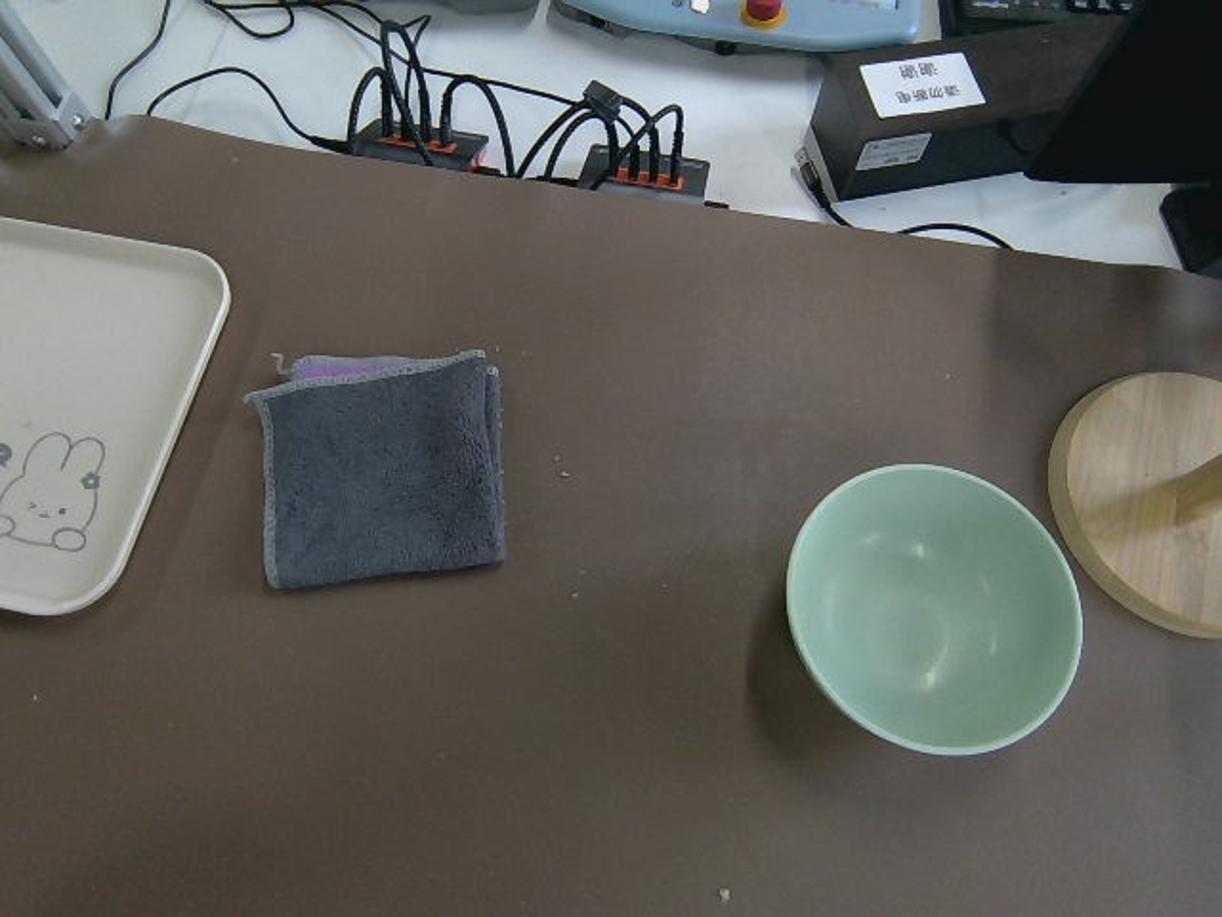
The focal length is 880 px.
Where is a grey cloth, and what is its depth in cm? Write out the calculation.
Position in the image: (379, 444)
Edges: (264, 476), (500, 451)
Size in the image = √((500 - 264)² + (476 - 451)²) = 237 px
Real size ≈ 12.6 cm
Distance from the camera = focal length · real size / size in the image = 880 · 12.6 / 237 = 46.8 cm
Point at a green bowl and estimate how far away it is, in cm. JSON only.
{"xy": [936, 612], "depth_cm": 44.6}
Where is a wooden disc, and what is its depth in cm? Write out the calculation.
Position in the image: (1142, 430)
Edges: (1135, 377), (1135, 612)
Size in the image = 612 - 377 = 235 px
Real size ≈ 13.4 cm
Distance from the camera = focal length · real size / size in the image = 880 · 13.4 / 235 = 50.2 cm
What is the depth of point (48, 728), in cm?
43.1
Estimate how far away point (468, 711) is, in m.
0.44
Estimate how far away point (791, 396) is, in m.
0.51
